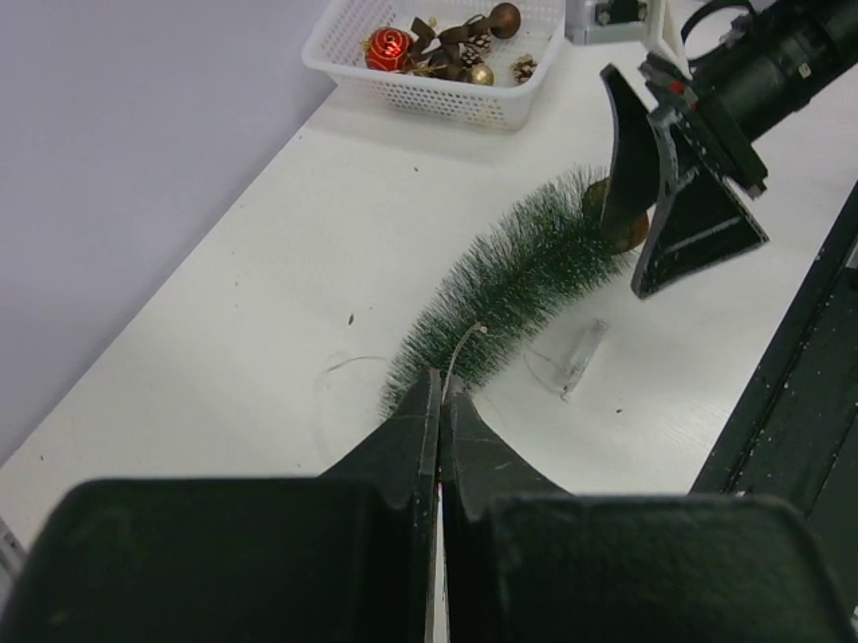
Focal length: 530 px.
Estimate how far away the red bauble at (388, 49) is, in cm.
75.7
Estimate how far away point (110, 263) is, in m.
0.68
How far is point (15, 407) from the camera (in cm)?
66.3
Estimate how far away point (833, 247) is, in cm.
55.5
